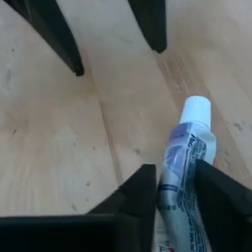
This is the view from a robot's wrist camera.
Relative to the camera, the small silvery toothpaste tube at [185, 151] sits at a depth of 99 mm.
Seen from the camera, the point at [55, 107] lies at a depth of 155 mm.
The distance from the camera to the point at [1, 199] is 129 mm.
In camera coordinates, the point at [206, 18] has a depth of 180 mm.
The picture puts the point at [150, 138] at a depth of 134 mm.
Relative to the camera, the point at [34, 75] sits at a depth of 172 mm.
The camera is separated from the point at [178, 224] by 86 mm.
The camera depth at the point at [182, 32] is 175 mm.
